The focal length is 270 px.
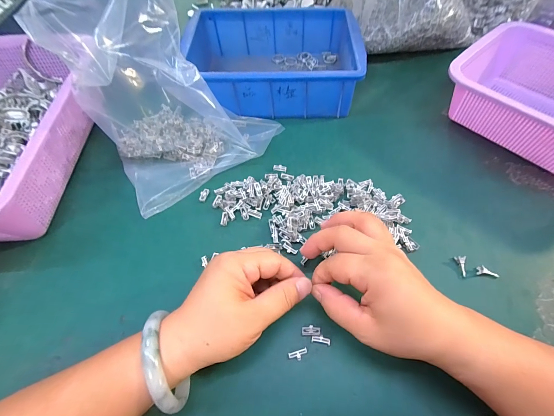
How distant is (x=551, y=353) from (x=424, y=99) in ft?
1.169

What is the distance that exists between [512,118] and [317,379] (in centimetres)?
34.9

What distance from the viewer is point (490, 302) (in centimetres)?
24.7

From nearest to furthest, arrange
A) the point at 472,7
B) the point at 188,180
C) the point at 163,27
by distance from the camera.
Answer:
the point at 163,27 → the point at 188,180 → the point at 472,7

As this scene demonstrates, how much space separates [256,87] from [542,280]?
1.258ft

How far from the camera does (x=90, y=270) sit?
28.8cm

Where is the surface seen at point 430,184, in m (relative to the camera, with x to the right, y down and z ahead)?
(0.189, -0.028, 0.323)

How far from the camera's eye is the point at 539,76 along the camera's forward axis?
0.379 meters

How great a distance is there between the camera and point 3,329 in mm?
262

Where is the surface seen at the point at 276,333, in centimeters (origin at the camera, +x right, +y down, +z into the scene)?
(0.0, 11.5, 24.6)

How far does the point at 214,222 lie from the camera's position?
1.031ft

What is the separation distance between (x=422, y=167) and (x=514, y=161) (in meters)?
0.119

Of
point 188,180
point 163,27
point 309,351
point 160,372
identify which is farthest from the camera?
point 188,180

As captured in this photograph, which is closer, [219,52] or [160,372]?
[160,372]

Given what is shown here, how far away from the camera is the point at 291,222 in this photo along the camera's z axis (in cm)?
28.7

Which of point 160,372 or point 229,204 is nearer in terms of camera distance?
point 160,372

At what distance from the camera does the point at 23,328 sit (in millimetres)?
262

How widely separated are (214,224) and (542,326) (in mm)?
336

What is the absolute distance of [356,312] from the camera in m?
0.196

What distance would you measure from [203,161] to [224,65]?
221mm

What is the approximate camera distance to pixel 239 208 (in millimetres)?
315

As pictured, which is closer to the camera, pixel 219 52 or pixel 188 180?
pixel 188 180

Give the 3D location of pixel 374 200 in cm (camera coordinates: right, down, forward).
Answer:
(11.4, -0.9, 30.9)
